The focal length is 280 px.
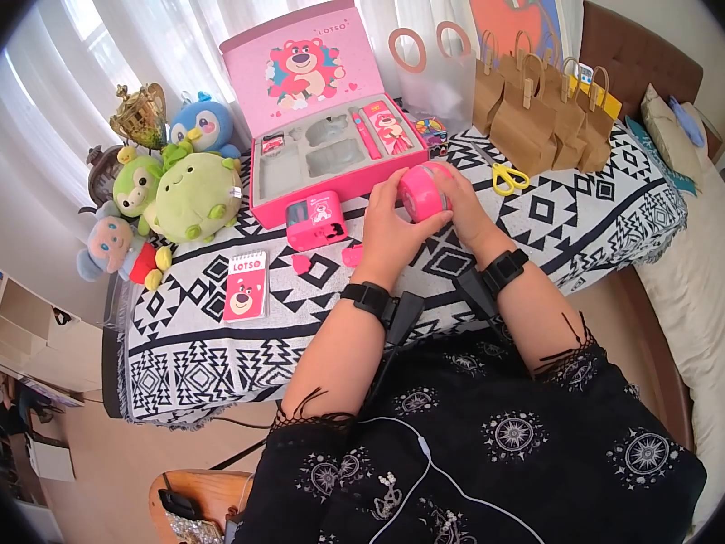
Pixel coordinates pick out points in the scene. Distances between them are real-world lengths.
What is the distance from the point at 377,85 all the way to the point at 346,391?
0.603 metres

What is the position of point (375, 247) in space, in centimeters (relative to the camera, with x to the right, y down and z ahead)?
(1.7, -3.1, 35.7)

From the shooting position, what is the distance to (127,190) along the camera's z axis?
1.361 feet

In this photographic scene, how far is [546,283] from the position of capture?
30.4 centimetres

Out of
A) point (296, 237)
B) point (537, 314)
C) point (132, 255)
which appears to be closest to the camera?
point (537, 314)

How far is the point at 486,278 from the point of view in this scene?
13.16 inches

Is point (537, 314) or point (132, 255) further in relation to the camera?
point (132, 255)

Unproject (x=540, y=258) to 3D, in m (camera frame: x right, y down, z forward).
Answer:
(0.278, -0.020, 0.373)

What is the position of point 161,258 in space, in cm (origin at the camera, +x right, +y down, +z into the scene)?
(-45.0, -2.9, 50.5)

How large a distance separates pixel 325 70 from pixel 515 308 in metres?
0.587

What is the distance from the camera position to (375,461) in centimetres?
23.3

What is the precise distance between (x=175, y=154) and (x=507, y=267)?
0.617 metres

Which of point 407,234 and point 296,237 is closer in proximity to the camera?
point 407,234

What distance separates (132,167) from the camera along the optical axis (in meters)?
0.409

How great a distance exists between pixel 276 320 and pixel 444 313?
9.96 inches

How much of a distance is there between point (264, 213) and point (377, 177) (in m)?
0.203

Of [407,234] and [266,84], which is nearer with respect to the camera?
[407,234]

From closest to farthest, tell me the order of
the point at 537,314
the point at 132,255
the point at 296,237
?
the point at 537,314, the point at 296,237, the point at 132,255

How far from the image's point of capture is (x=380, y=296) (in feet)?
1.126

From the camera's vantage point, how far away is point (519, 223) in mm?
407

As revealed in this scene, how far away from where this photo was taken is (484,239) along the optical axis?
1.106ft

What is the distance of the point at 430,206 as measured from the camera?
1.181 ft

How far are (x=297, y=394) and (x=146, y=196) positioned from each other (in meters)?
0.514
